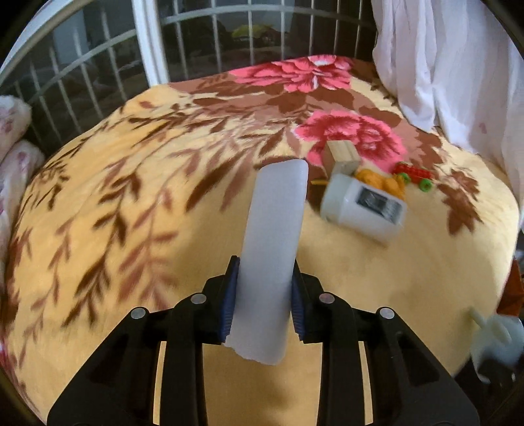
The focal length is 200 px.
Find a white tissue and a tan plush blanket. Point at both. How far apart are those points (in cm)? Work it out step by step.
White tissue: pixel (257, 336), depth ≈ 9.5 cm
Tan plush blanket: pixel (137, 212), depth ≈ 20.3 cm
Gap in the image plane ≈ 16.0 cm
Depth gap = 20.3 − 9.5 = 10.8 cm
Distance = √(gap in the image plane² + depth gap²) = √(16.0² + 10.8²) = 19.3 cm
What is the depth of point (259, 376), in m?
0.102
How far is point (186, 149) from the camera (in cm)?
26.6
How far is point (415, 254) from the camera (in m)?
0.154
